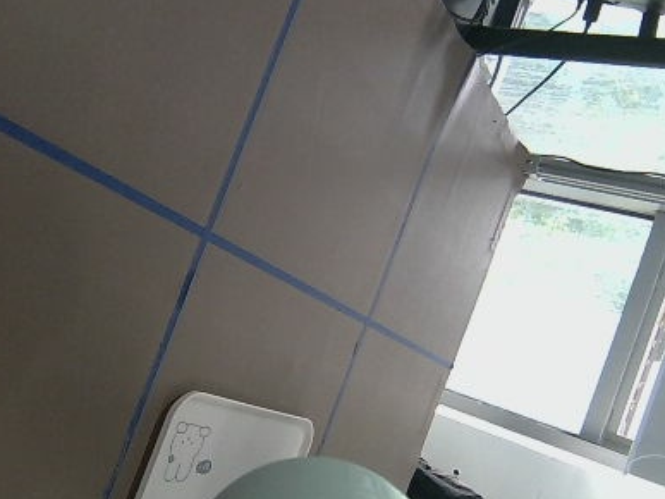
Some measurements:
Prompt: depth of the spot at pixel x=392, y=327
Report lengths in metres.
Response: 1.170 metres

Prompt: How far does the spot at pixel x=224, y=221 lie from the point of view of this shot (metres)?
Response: 0.765 metres

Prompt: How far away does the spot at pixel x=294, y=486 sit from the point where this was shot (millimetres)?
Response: 206 millimetres

